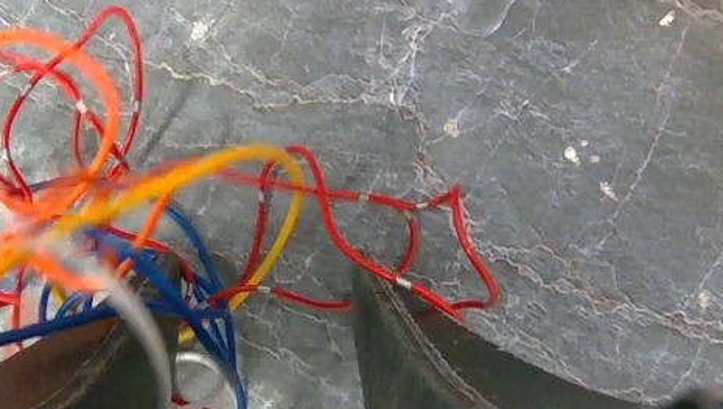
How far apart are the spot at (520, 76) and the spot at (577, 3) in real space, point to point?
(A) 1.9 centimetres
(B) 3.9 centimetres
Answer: (A)
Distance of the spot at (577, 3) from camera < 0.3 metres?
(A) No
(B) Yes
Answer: (B)
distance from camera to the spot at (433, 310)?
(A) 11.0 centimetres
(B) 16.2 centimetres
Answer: (A)
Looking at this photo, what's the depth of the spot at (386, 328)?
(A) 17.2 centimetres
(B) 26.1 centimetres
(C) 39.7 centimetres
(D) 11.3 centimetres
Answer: (D)
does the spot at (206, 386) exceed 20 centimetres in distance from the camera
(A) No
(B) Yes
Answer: (A)
